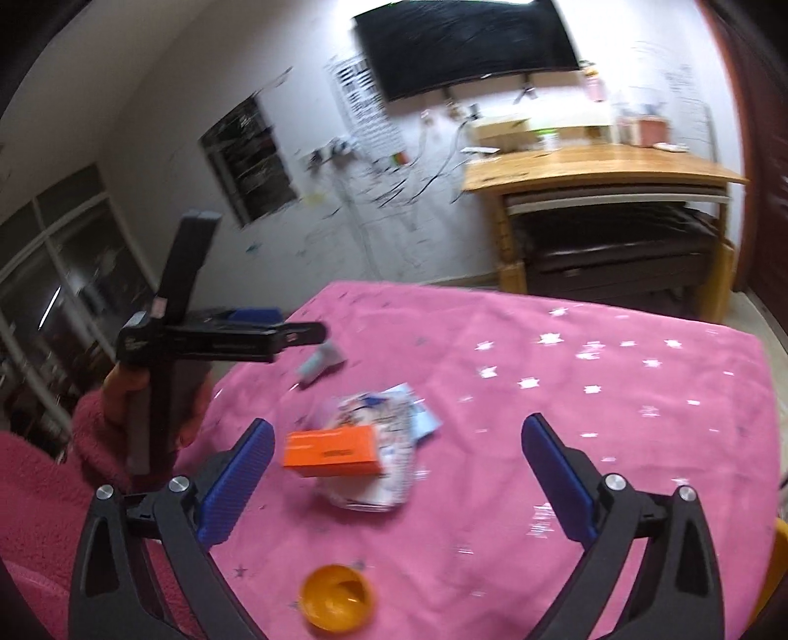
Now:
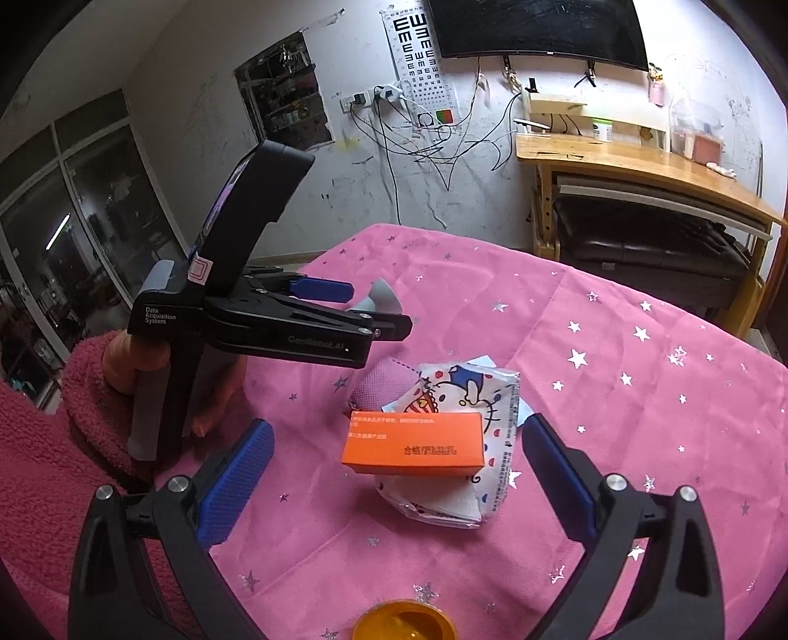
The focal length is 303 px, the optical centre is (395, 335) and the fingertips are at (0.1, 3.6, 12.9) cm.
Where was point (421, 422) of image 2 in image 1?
[335, 434]
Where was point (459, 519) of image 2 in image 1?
[375, 505]
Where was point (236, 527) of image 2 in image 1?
[235, 527]
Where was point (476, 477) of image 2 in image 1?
[386, 473]
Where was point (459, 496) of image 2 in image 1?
[373, 489]
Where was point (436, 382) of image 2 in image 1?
[354, 408]
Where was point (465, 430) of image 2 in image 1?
[361, 436]
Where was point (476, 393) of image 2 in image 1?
[386, 412]
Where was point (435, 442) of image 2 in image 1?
[342, 447]
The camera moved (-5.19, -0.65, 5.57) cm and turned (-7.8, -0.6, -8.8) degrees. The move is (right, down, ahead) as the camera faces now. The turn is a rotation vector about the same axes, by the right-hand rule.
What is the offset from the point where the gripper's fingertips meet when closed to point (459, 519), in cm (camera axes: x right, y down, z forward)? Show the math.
In image 1: (375, 505)
Lens distortion: too large to triangulate
Depth ≈ 11.4 cm
Right of the camera ≈ 2.8 cm
Down from the camera ≈ 8.1 cm
Offset = (right, down, depth) - fingertips = (2.8, 8.1, 11.4) - (0.1, 3.6, 12.9) = (2.7, 4.5, -1.5) cm
Would closing now pinch that exact spot? no
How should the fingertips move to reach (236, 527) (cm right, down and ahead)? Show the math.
In image 1: (235, 527)
Lens distortion: too large to triangulate
Depth ≈ 13.6 cm
Right of the camera ≈ -9.6 cm
Down from the camera ≈ 11.6 cm
Offset = (right, down, depth) - fingertips = (-9.6, 11.6, 13.6) - (0.1, 3.6, 12.9) = (-9.7, 8.0, 0.7) cm
Would closing now pinch that exact spot? no
